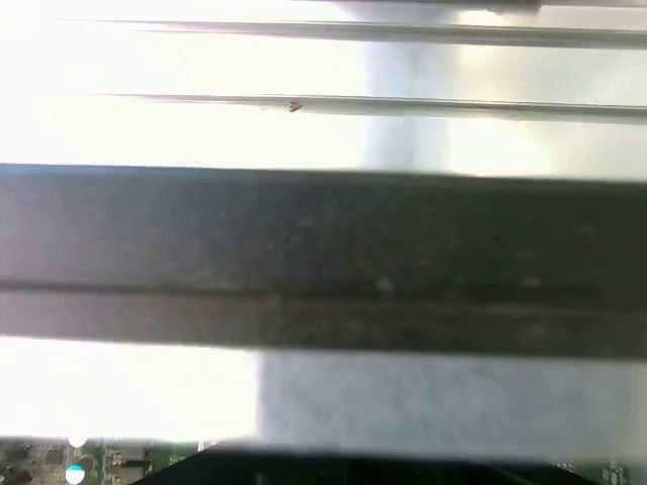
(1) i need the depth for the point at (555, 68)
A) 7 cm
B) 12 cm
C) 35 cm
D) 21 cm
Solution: D)
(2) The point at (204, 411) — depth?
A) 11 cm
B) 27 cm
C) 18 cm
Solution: C)
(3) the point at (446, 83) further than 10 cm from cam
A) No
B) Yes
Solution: B)
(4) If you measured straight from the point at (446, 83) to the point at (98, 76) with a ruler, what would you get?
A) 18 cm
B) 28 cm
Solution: A)
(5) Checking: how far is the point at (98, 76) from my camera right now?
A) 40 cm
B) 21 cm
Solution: B)
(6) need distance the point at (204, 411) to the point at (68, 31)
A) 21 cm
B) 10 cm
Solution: A)
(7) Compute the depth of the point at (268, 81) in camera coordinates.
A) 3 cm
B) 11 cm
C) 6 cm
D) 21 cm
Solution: D)
